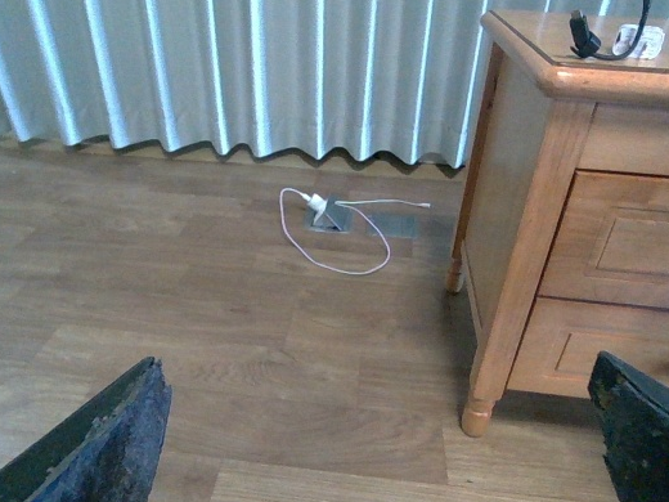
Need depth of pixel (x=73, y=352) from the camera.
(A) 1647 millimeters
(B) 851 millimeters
B

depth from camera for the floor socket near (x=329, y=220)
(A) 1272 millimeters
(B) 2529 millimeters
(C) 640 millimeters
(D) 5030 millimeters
A

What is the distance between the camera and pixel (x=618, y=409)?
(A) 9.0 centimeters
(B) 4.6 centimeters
A

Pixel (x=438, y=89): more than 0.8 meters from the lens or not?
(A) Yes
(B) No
A

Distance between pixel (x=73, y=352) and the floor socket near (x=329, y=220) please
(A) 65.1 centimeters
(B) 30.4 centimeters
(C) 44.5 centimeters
A

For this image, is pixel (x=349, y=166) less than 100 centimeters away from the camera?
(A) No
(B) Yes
A

